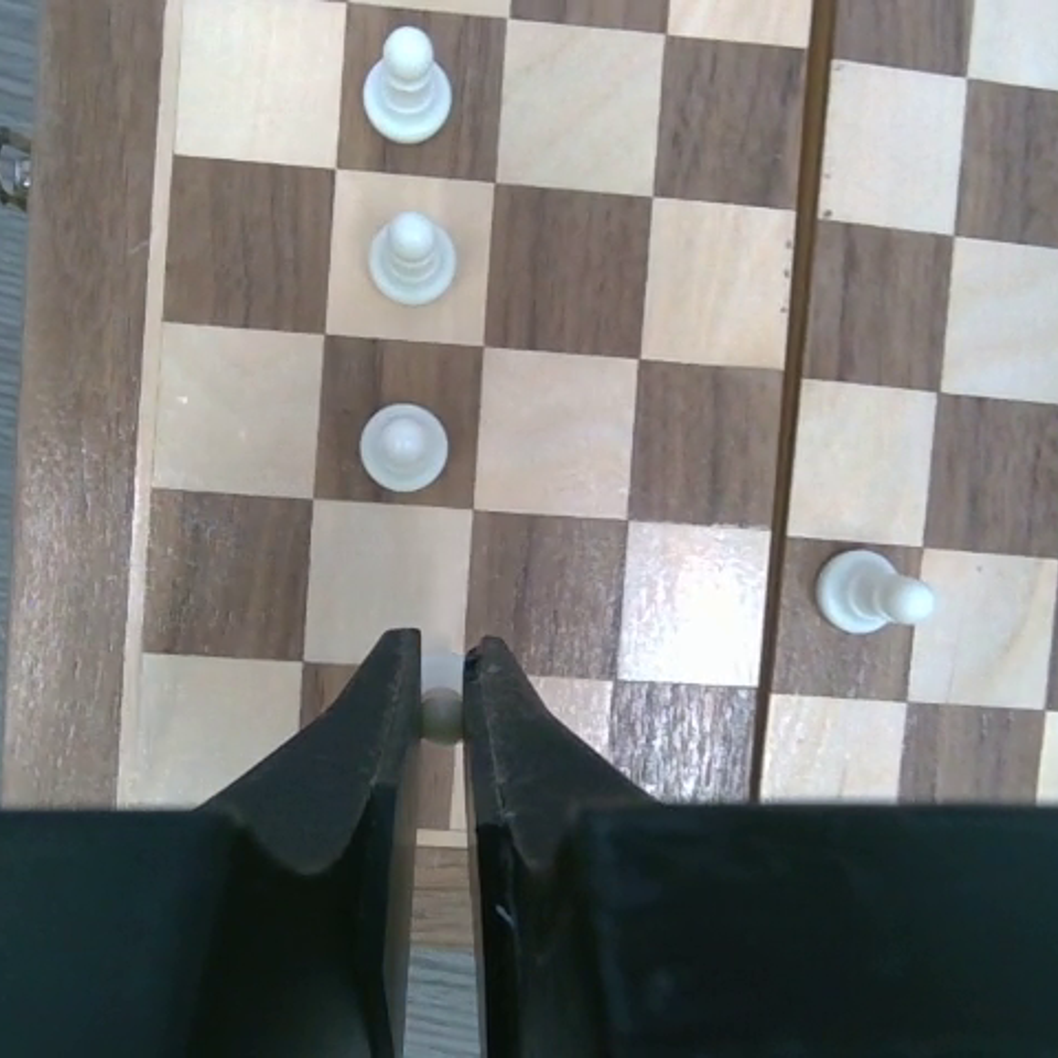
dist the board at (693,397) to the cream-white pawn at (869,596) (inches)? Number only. 1.9
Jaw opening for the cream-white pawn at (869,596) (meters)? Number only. 0.014
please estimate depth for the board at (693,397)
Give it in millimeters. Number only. 182
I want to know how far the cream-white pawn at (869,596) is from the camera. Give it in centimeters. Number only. 17.5
